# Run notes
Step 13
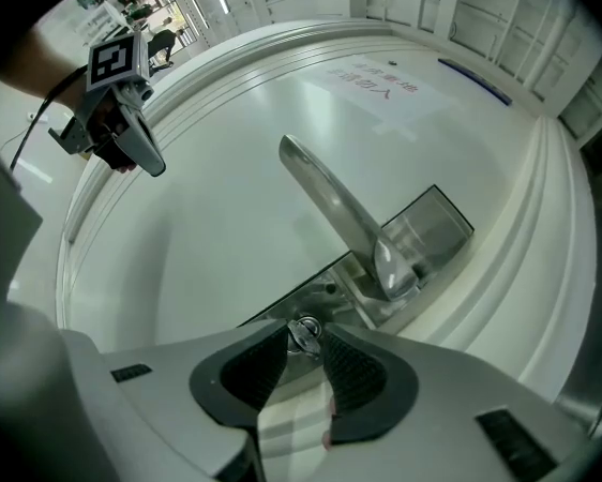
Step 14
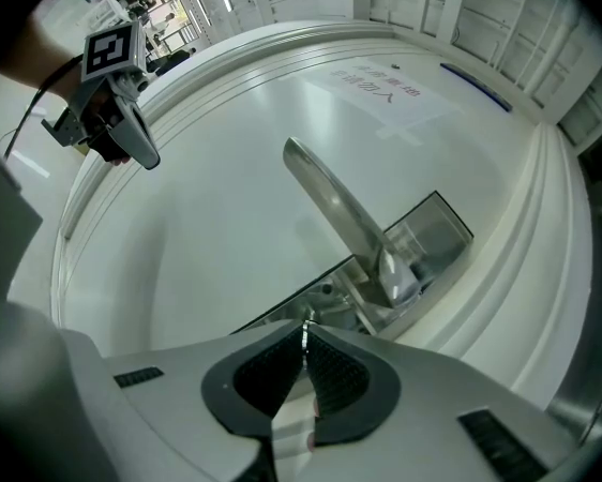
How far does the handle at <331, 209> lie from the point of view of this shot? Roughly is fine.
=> 9 cm.
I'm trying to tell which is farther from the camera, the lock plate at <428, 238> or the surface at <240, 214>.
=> The surface at <240, 214>.
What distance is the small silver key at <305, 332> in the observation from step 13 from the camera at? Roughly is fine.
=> 12 cm.
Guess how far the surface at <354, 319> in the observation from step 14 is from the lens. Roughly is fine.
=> 12 cm.
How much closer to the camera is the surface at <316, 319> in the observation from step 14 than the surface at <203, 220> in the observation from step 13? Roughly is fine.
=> 6 cm.
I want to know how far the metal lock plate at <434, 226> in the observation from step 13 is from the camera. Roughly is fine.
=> 13 cm.
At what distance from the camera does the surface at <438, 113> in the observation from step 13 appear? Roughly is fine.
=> 18 cm.
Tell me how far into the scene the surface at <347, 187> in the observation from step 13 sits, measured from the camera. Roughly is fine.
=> 17 cm.
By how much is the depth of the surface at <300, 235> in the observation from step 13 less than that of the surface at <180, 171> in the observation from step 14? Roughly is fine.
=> 7 cm.
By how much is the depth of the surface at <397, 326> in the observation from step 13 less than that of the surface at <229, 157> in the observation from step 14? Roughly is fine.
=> 10 cm.
